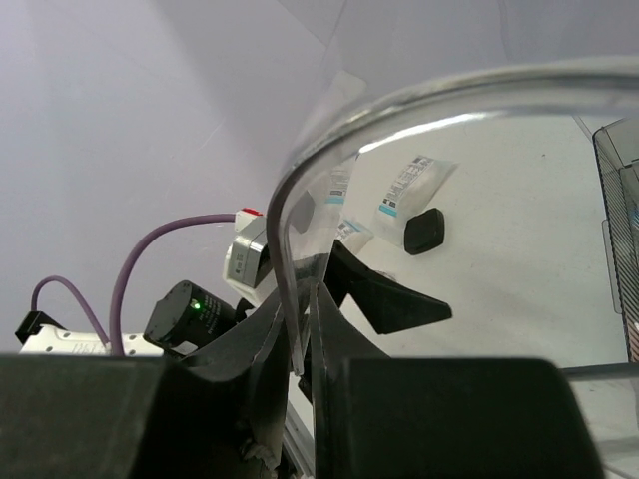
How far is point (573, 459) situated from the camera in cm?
2.9

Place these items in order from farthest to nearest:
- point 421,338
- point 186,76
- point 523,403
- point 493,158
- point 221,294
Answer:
point 221,294
point 186,76
point 493,158
point 421,338
point 523,403

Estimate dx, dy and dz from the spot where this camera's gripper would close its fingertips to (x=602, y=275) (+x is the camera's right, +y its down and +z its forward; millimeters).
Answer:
(300, 15, 251)

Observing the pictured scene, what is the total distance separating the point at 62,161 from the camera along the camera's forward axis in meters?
0.738

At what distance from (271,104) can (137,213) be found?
1.241 feet

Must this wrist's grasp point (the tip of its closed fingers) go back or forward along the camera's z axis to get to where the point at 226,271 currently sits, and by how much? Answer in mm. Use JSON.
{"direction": "forward", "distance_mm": 154}

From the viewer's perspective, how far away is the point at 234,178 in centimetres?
88.6

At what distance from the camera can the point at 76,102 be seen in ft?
2.388

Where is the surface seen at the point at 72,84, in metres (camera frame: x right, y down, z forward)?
(-0.461, -0.300, 0.720)

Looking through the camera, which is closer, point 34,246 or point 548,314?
point 548,314

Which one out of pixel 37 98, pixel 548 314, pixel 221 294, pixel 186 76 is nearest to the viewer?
pixel 548 314

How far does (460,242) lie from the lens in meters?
0.576

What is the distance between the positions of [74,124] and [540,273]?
0.819 m

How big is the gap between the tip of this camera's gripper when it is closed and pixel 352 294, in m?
0.213

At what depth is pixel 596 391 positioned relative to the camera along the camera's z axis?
3.2cm

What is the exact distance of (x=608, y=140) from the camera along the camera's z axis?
0.457 metres

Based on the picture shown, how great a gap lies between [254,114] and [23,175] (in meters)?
0.462

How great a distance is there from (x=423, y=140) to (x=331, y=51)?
1.030 feet

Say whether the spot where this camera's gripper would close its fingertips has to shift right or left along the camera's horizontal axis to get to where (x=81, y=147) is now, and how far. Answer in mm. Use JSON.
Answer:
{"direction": "left", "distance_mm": 453}

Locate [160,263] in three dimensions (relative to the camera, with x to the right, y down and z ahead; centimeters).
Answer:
(-35.1, 4.0, 85.8)

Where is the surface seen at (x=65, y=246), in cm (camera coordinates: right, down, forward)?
(-50.6, 0.3, 76.9)

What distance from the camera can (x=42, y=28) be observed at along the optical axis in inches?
26.95

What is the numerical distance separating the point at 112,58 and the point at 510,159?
73.5cm

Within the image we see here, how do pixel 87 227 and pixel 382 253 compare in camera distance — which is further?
pixel 87 227

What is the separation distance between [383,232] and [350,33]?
0.433 m

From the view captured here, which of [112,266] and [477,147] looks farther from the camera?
[112,266]

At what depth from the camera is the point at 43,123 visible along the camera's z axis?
713 mm
